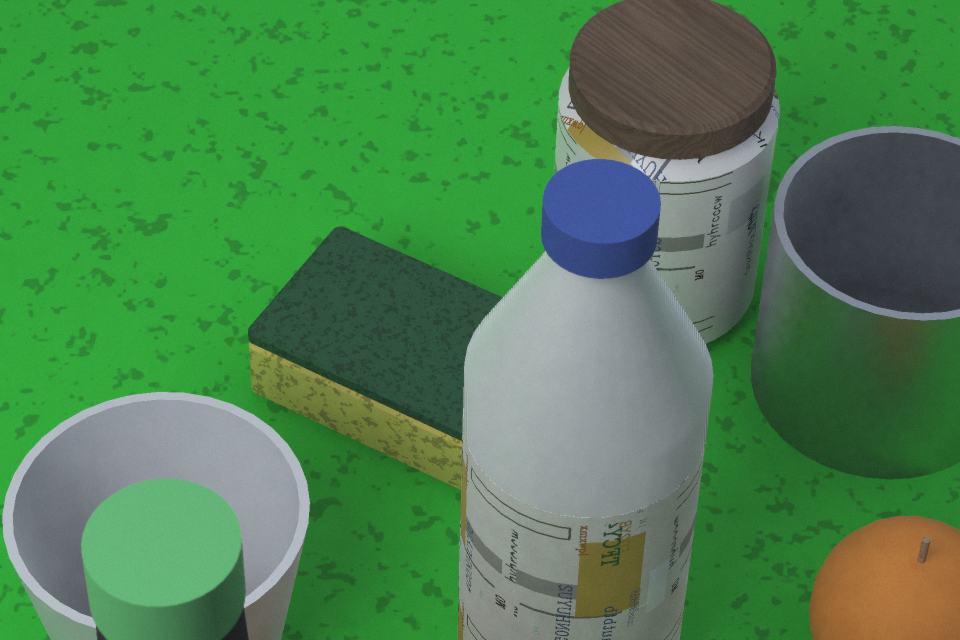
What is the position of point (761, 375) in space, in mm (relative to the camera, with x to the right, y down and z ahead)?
(96, 19, 910)

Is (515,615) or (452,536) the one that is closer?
(515,615)

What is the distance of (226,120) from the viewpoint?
100.8 centimetres

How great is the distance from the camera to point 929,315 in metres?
0.842

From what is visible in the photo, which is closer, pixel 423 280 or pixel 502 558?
pixel 502 558

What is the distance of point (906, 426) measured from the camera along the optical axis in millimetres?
880

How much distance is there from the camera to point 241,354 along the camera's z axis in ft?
3.056

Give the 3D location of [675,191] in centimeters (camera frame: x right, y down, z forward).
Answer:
(6.3, -4.2, 86.8)

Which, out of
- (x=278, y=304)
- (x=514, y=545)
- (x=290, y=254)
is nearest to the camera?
(x=514, y=545)

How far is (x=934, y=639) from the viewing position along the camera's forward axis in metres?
0.800

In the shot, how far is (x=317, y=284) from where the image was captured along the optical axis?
2.985 ft

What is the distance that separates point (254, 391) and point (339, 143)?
12.6 centimetres

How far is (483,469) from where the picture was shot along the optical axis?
2.403 feet

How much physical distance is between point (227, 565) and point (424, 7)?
1.897 ft

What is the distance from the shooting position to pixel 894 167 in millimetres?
908

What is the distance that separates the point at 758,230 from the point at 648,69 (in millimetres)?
77

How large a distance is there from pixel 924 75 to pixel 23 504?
0.416 meters
